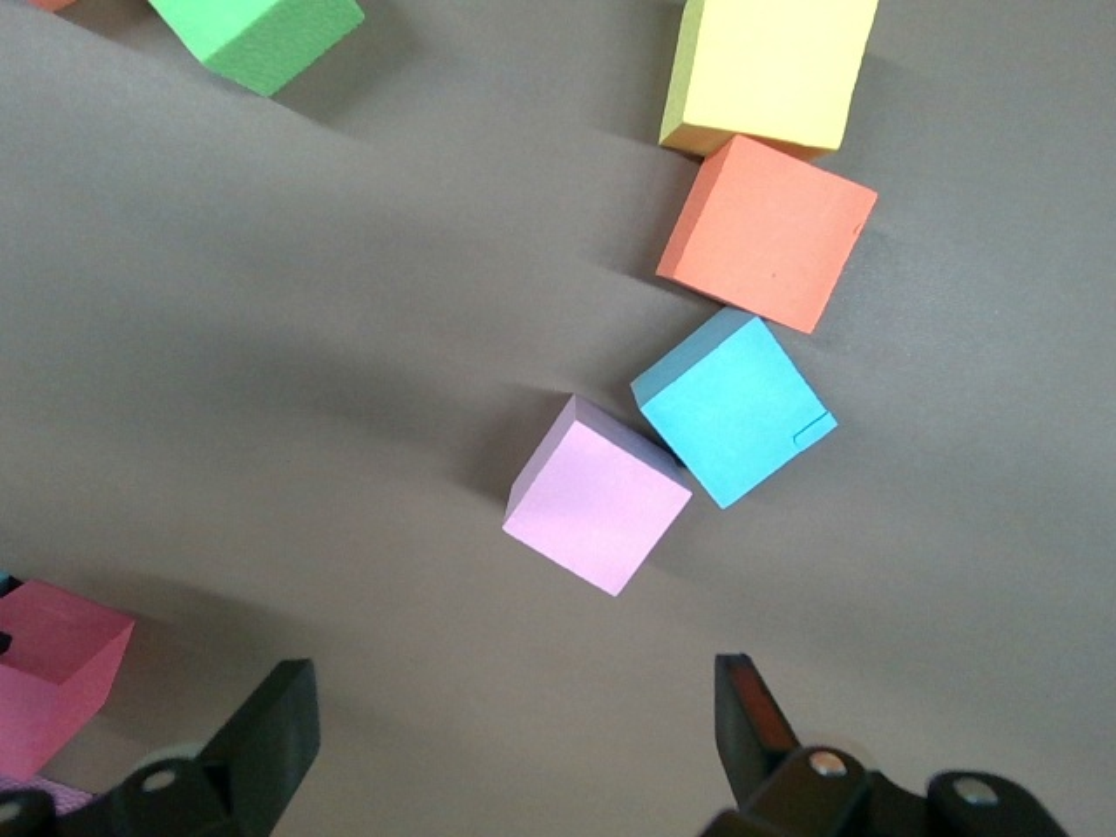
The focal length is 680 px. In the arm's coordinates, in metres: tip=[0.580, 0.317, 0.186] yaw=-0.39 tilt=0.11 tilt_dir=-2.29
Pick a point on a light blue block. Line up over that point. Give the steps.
Light blue block: pixel (726, 400)
Going straight down, the gripper lands at: (544, 494)
Error right in the image ≈ 0.077 m
Error up in the image ≈ 0.040 m
Image right, in the arm's axes = (cos(yaw), sin(yaw)) = (cos(-0.39), sin(-0.39)) = (0.925, -0.380)
Image up, in the arm's axes = (-sin(yaw), cos(yaw)) = (0.380, 0.925)
Move = error right · image right + error up · image up = 0.077 · (0.925, -0.380) + 0.040 · (0.380, 0.925) = (0.086, 0.008) m
Goal = tip + move = (0.580, 0.317) + (0.086, 0.008) = (0.666, 0.325) m
Length of the move = √(0.086² + 0.008²) = 0.086 m
Lined up before moving (within 0.02 m)? 0.086 ≥ 0.02, so no
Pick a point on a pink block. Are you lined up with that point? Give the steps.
Pink block: pixel (598, 492)
Going straight down, the gripper lands at: (544, 494)
Error right in the image ≈ 0.023 m
Error up in the image ≈ 0.001 m
Image right, in the arm's axes = (cos(yaw), sin(yaw)) = (cos(-0.39), sin(-0.39)) = (0.925, -0.380)
Image up, in the arm's axes = (-sin(yaw), cos(yaw)) = (0.380, 0.925)
Move = error right · image right + error up · image up = 0.023 · (0.925, -0.380) + 0.001 · (0.380, 0.925) = (0.022, -0.008) m
Goal = tip + move = (0.580, 0.317) + (0.022, -0.008) = (0.602, 0.309) m
Length of the move = √(0.022² + (-0.008)²) = 0.023 m
Lined up (within 0.02 m)? 0.023 ≥ 0.02, so no
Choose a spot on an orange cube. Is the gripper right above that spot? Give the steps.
Orange cube: pixel (769, 227)
Going straight down, the gripper lands at: (544, 494)
Error right in the image ≈ 0.090 m
Error up in the image ≈ 0.109 m
Image right, in the arm's axes = (cos(yaw), sin(yaw)) = (cos(-0.39), sin(-0.39)) = (0.925, -0.380)
Image up, in the arm's axes = (-sin(yaw), cos(yaw)) = (0.380, 0.925)
Move = error right · image right + error up · image up = 0.090 · (0.925, -0.380) + 0.109 · (0.380, 0.925) = (0.125, 0.067) m
Goal = tip + move = (0.580, 0.317) + (0.125, 0.067) = (0.705, 0.384) m
Length of the move = √(0.125² + 0.067²) = 0.142 m
Lined up (within 0.02 m)? 0.142 ≥ 0.02, so no
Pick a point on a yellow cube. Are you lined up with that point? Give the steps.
Yellow cube: pixel (764, 68)
Going straight down, the gripper lands at: (544, 494)
Error right in the image ≈ 0.085 m
Error up in the image ≈ 0.167 m
Image right, in the arm's axes = (cos(yaw), sin(yaw)) = (cos(-0.39), sin(-0.39)) = (0.925, -0.380)
Image up, in the arm's axes = (-sin(yaw), cos(yaw)) = (0.380, 0.925)
Move = error right · image right + error up · image up = 0.085 · (0.925, -0.380) + 0.167 · (0.380, 0.925) = (0.142, 0.122) m
Goal = tip + move = (0.580, 0.317) + (0.142, 0.122) = (0.722, 0.439) m
Length of the move = √(0.142² + 0.122²) = 0.187 m
Lined up (within 0.02 m)? 0.187 ≥ 0.02, so no
